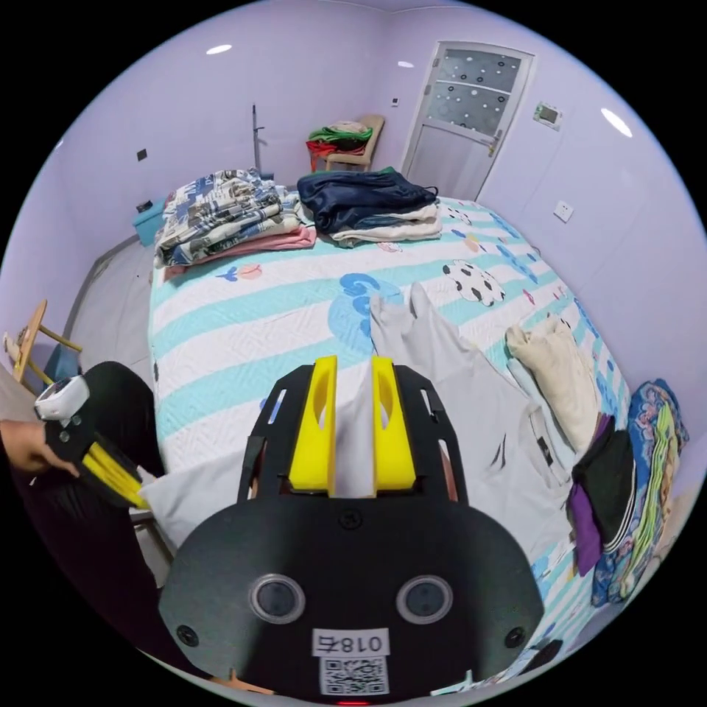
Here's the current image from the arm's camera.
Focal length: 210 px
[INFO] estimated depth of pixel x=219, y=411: 26.0 centimetres
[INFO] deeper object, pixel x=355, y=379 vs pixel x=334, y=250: pixel x=334, y=250
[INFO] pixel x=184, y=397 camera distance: 25.7 centimetres
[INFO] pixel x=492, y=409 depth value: 33.8 centimetres
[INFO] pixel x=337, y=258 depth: 46.4 centimetres
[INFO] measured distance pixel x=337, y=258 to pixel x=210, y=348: 34.4 centimetres
